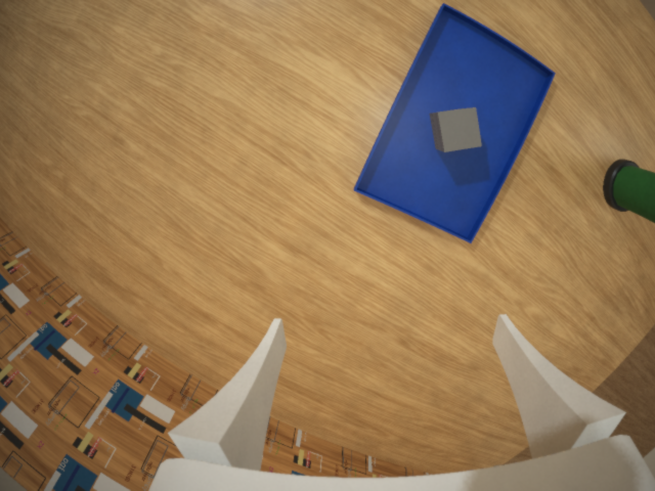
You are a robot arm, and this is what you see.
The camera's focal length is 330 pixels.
(1) Is the tray at (451, 82) leftward or rightward of the gripper? Tell me briefly.
Solution: I'd say right.
(2) Do you know how far the fingertips are from the block at (455, 129)? Tell me briefly.
Solution: About 317 millimeters from the block at (455, 129).
(3) Point (527, 124) is the target. How far do I shift sideways and vertically to align? Tell me briefly.
Solution: 219 millimeters right and 80 millimeters up.
(4) If I wanted my jaws lined up with point (247, 127), how far would I slide sideways? Tell me briefly.
Solution: That's 171 millimeters left.
(5) to reach point (448, 153) the gripper should move how much each direction in its frame
Tell me briefly.
Solution: Shift 104 millimeters right, 28 millimeters up and 342 millimeters forward.
